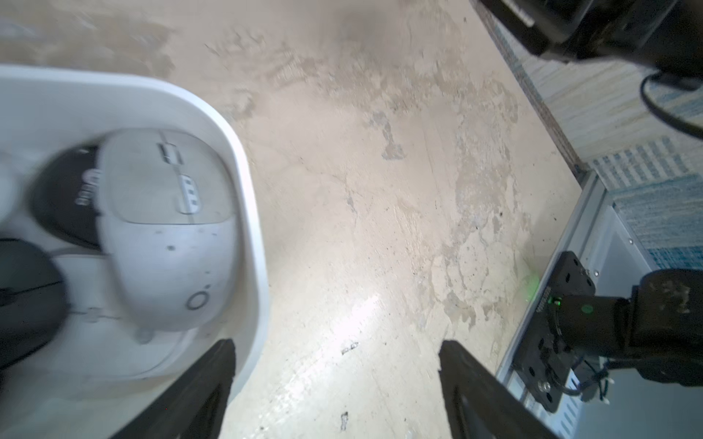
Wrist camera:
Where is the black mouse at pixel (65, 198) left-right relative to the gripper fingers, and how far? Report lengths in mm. 143 mm left
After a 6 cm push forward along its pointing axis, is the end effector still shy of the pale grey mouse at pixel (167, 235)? no
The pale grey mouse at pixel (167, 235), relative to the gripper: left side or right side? left
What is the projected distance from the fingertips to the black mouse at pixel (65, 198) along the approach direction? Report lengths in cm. 5.5 cm
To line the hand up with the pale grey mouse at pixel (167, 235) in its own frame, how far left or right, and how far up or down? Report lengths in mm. 85 mm left, 24 mm up
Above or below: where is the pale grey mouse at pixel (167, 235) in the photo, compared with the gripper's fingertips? above
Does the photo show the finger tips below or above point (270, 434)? above
